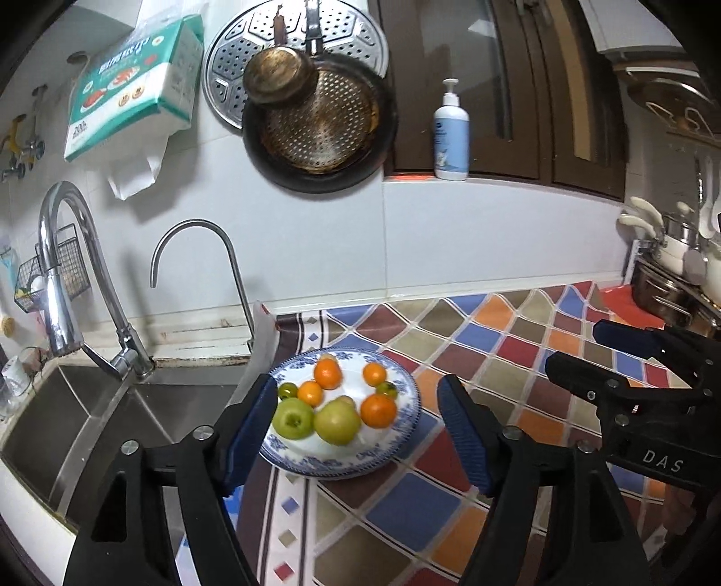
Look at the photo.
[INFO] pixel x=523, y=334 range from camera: 438 millimetres
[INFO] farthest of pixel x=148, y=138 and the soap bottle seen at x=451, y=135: The soap bottle seen at x=451, y=135
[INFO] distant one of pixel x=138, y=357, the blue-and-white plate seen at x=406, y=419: Pixel x=138, y=357
